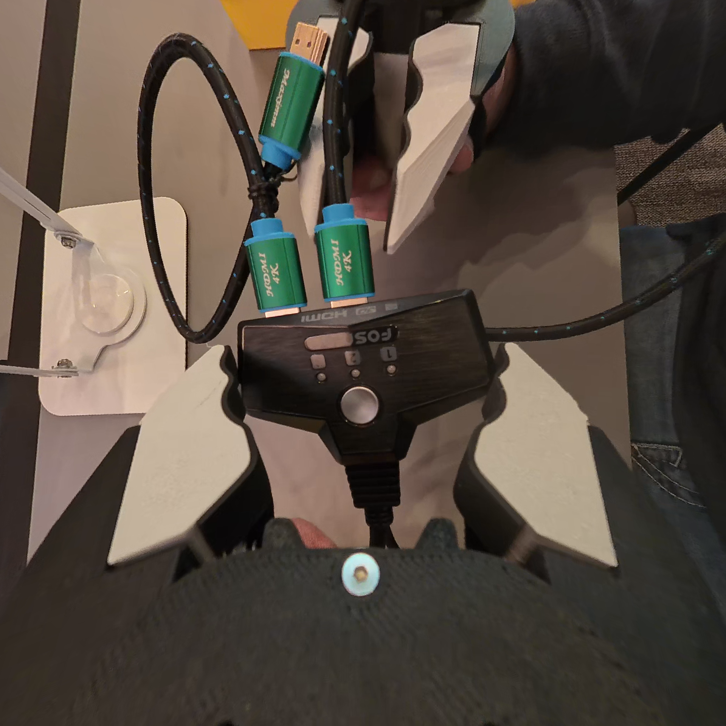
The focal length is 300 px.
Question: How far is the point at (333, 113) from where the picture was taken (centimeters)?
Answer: 11.0

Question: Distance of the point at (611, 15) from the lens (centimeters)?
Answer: 19.8

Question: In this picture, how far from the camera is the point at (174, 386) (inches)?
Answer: 3.8

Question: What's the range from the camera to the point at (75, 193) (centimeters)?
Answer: 34.2

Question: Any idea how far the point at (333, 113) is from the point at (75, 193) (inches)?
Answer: 15.8

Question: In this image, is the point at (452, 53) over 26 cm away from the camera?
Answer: Nope.

